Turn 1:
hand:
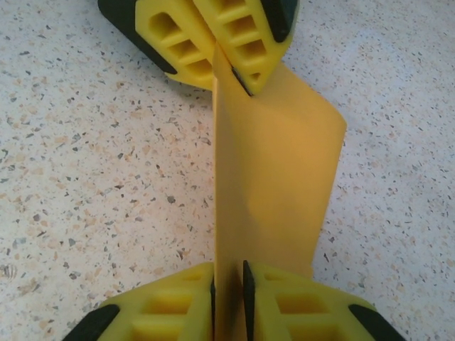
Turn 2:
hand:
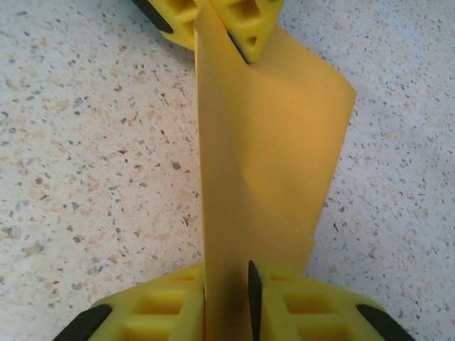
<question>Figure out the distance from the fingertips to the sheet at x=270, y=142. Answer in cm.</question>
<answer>6.7</answer>
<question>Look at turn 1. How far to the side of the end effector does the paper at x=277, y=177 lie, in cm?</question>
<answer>2.3 to the right</answer>
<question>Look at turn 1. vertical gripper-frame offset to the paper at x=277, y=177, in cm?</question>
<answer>0.8 up</answer>
